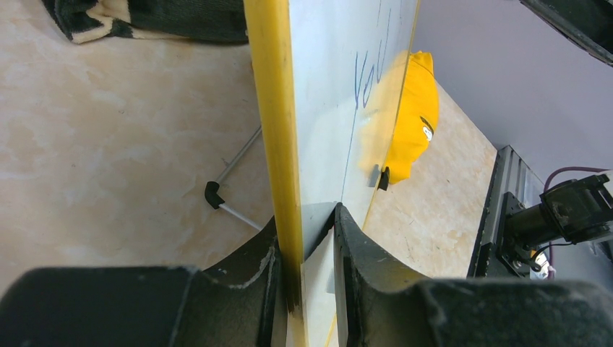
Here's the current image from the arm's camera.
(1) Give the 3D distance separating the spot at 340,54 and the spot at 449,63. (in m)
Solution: 0.791 m
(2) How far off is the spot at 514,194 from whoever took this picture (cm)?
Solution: 62.6 cm
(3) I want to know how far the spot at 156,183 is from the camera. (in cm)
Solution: 25.9 cm
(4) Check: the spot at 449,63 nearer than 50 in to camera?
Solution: yes
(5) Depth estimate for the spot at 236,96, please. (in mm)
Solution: 355 mm
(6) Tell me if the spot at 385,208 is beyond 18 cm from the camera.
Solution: yes
